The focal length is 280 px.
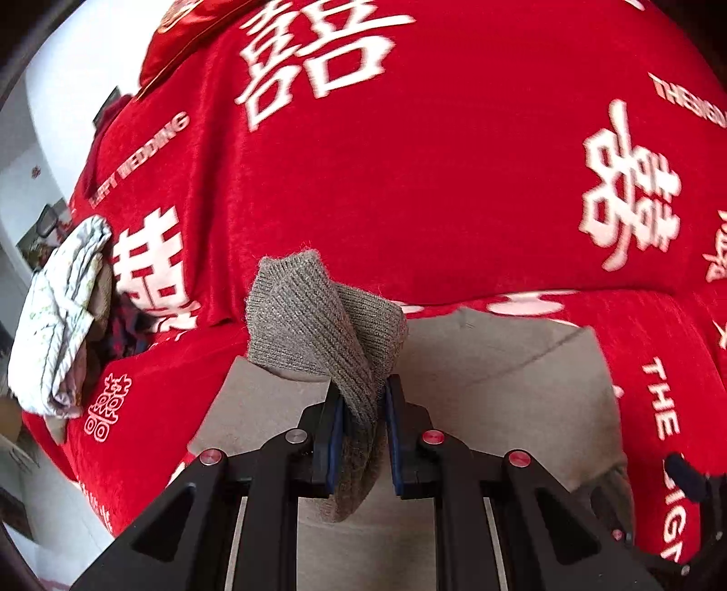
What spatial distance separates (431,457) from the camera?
0.228 feet

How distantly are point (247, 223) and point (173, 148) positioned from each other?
249 millimetres

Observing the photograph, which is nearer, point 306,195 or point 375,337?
point 375,337

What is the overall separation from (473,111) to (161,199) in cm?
53.8

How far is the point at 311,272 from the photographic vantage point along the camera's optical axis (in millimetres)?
92

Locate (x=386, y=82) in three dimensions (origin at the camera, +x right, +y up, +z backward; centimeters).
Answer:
(2.2, 24.4, -22.8)

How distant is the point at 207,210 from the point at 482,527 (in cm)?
48.8

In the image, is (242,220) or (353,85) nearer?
(353,85)

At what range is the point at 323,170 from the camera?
294 millimetres

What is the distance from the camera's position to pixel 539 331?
0.905ft

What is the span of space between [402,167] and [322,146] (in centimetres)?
9.6

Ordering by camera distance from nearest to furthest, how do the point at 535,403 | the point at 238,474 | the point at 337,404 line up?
the point at 238,474 < the point at 337,404 < the point at 535,403

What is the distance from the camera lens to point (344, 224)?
319 mm

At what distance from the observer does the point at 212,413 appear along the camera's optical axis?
318 mm

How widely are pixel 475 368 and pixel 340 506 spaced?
215 mm

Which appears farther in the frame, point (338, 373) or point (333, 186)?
point (333, 186)

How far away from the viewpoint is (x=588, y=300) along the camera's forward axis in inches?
11.77

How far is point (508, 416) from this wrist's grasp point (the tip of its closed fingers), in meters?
0.17

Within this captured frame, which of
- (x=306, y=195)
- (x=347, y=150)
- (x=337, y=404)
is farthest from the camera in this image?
(x=306, y=195)

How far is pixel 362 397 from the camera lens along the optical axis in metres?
0.10

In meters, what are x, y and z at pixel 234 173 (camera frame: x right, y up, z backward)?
(-0.192, 0.201, -0.343)

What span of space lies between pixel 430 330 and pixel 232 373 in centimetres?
28.1

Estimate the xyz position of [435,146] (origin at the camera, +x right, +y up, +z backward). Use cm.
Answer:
(7.1, 17.0, -25.0)

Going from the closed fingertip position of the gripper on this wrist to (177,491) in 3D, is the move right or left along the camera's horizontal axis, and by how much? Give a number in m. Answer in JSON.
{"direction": "left", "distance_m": 0.047}

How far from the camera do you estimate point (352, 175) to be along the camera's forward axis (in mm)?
288

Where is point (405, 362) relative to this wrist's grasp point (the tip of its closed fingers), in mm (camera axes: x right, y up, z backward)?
(45, -23, -179)

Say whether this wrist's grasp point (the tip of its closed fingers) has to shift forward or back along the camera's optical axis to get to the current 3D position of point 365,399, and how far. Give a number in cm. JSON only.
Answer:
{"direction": "back", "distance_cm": 3.3}
